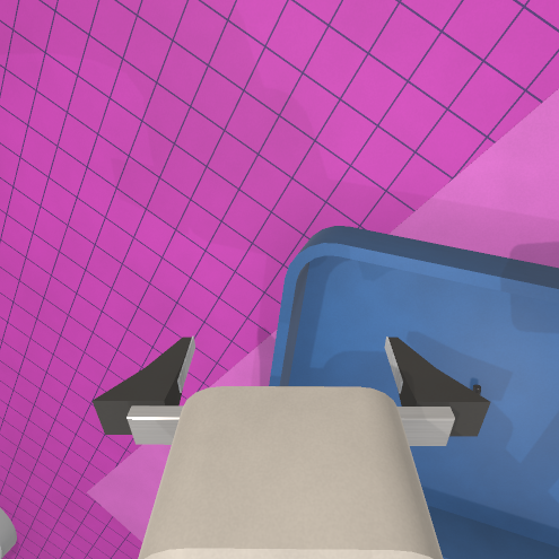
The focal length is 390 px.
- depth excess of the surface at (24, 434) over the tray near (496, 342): 0.14 meters
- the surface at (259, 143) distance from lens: 0.20 meters
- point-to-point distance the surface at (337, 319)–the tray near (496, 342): 0.08 meters
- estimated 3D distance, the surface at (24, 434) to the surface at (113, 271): 0.20 meters
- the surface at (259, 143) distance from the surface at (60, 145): 0.12 meters
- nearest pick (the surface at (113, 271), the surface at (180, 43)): the surface at (180, 43)
